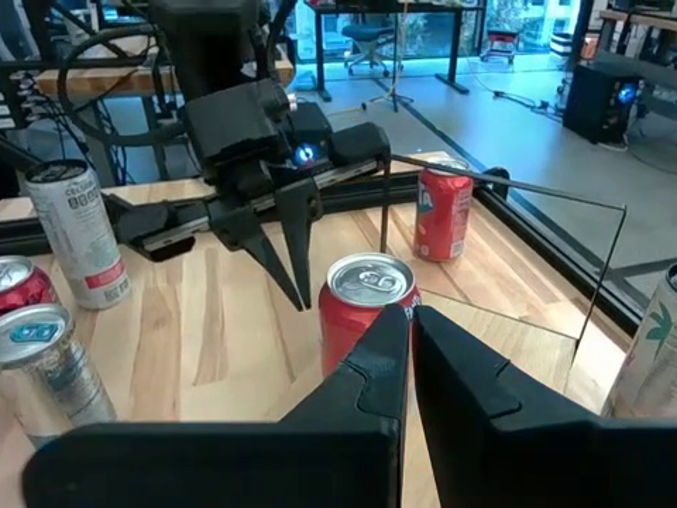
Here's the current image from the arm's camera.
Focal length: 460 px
<question>Along its longest axis, how long is the pale can at (61, 181)? Reply in plain English.</question>
<answer>Probably 159 mm.</answer>
<question>What depth would a depth sensor at the camera report for the pale can at (61, 181)? Reply in plain English.</question>
<answer>424 mm, roughly.</answer>
